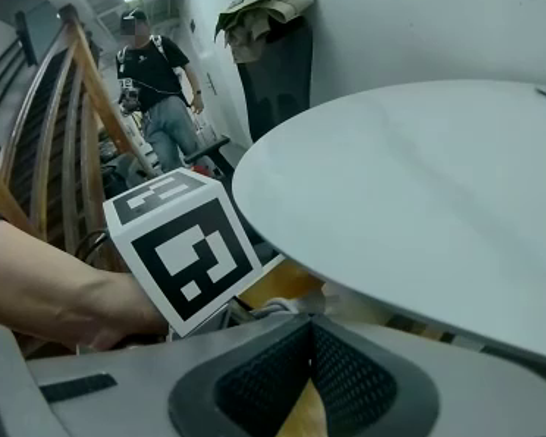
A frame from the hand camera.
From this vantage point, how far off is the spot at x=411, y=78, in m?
0.499 meters
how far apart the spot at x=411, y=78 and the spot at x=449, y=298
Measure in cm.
69.0 centimeters
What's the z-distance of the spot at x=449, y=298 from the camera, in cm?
7.8 centimeters
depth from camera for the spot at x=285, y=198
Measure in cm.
18.9 centimeters
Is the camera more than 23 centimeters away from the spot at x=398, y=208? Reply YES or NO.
NO
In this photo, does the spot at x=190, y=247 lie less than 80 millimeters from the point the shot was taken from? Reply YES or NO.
NO
